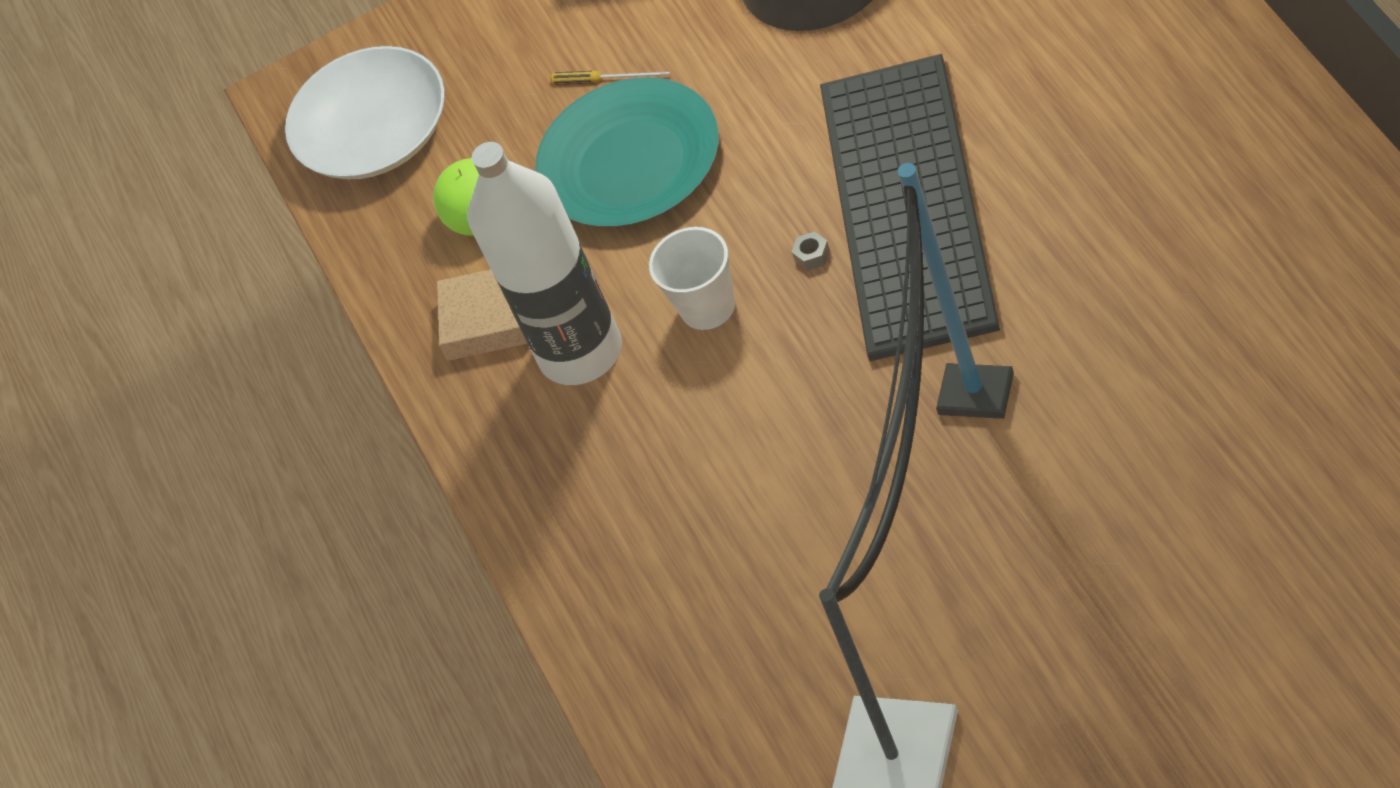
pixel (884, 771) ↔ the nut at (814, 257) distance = 0.6 m
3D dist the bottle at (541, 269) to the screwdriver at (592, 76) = 0.4 m
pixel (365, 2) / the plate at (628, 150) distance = 1.3 m
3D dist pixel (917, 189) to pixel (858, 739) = 0.5 m
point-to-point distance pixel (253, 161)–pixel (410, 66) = 1.0 m
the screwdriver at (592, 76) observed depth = 3.4 m
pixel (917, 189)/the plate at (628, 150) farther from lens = the plate at (628, 150)
